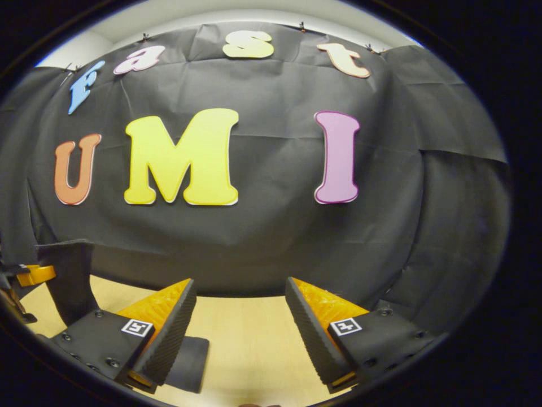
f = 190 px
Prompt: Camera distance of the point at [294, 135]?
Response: 50.3 cm

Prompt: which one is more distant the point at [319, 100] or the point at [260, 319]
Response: the point at [319, 100]

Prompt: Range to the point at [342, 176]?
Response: 52.2 cm

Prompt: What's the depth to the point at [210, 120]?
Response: 46.0 cm

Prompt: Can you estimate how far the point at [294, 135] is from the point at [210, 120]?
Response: 25.3 cm

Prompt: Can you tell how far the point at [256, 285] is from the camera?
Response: 55.7 cm

